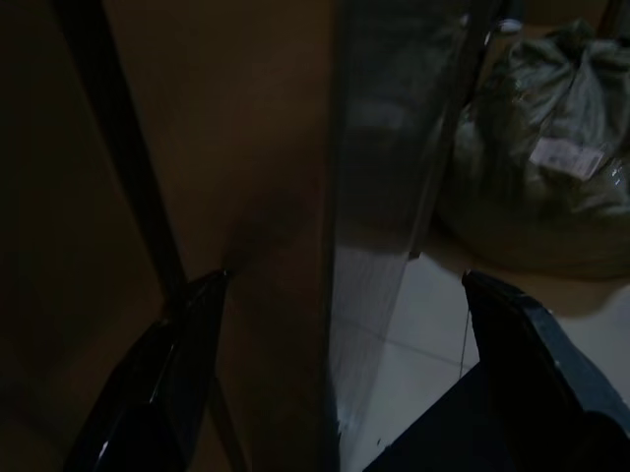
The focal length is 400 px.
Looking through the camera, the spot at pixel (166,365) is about 0.072 meters away.
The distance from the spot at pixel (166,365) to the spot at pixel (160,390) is 0.005 meters.
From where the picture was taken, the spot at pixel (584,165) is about 0.850 meters away.
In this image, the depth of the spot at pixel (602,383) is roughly 0.067 meters.
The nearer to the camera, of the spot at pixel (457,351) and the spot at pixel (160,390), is the spot at pixel (160,390).
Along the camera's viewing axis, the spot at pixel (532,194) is 0.896 meters out.
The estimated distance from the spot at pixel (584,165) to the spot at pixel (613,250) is 0.236 meters.
